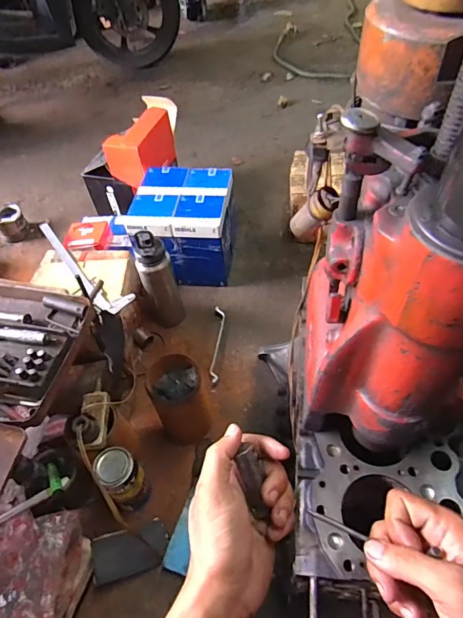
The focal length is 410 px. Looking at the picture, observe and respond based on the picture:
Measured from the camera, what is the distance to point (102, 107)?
186.7 centimetres

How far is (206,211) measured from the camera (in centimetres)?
102.7

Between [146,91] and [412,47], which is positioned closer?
[412,47]

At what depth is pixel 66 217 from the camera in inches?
54.79

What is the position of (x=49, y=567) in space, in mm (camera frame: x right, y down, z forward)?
(-280, 398, 635)

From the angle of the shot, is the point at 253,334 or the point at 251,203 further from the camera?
the point at 251,203

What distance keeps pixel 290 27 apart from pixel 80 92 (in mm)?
1153

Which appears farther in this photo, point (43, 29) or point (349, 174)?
point (43, 29)

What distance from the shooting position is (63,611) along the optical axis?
0.699 meters

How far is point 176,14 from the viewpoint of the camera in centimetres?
193.2

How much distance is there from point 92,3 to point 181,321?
1.649 meters

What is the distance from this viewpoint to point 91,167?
1.228 meters

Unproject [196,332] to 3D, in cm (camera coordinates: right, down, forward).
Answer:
(-8.9, 6.0, 104.3)

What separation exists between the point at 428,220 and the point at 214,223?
75.6cm

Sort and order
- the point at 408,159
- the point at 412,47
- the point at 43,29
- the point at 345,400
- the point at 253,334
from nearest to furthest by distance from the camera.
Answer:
1. the point at 408,159
2. the point at 412,47
3. the point at 345,400
4. the point at 253,334
5. the point at 43,29

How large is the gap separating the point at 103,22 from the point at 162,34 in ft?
0.922

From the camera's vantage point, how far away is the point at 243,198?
1390 millimetres

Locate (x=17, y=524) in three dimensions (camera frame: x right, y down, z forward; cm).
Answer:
(-36.0, 36.2, 69.6)

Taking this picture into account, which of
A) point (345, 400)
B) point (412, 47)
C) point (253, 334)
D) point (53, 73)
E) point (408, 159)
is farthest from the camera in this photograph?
point (53, 73)

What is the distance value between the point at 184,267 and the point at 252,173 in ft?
1.848

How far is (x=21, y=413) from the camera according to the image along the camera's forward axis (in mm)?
548

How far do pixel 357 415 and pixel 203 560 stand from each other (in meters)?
0.252

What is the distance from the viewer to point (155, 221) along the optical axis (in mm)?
1016
